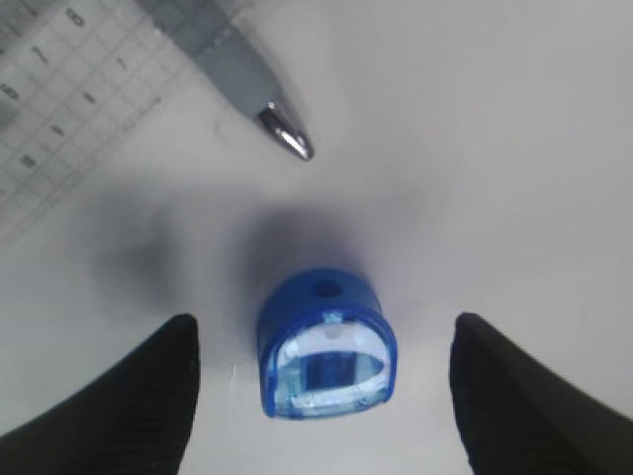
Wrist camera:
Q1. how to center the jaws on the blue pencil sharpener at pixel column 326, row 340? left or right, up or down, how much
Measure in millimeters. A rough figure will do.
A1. Left by 0 millimetres, up by 4 millimetres

